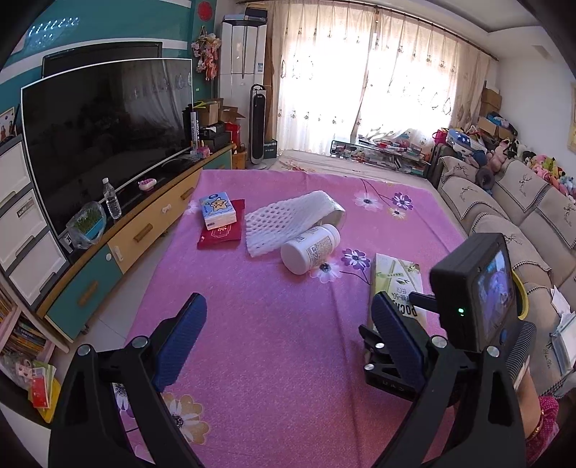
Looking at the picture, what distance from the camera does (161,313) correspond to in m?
0.23

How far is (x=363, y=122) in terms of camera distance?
246.9 cm

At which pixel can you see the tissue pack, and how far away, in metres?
(217, 210), 0.351 metres

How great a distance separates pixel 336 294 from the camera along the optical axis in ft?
0.90

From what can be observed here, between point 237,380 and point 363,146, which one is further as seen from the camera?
point 363,146

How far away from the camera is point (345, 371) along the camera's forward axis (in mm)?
194

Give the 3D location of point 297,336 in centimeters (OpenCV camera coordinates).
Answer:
(1.3, 10.9, 22.7)

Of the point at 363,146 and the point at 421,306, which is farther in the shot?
the point at 363,146

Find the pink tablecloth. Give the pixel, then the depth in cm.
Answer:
[273, 341], 21.9 cm

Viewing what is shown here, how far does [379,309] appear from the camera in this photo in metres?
0.10

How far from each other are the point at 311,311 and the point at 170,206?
52.93 inches

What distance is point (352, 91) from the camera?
2.23 m

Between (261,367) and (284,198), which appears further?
(284,198)

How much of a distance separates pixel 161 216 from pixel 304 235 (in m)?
1.25

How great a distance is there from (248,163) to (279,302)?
7.675 feet

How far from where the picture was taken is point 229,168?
2047 millimetres

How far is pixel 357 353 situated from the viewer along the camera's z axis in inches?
8.27

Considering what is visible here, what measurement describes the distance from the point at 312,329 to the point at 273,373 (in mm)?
68

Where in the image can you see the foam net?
(288,219)

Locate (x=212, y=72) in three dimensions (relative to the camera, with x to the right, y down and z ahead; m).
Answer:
(-0.747, -1.690, 1.720)

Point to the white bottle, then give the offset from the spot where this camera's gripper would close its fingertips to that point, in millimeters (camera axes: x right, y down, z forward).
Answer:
[310, 248], offset (31, -21, 148)
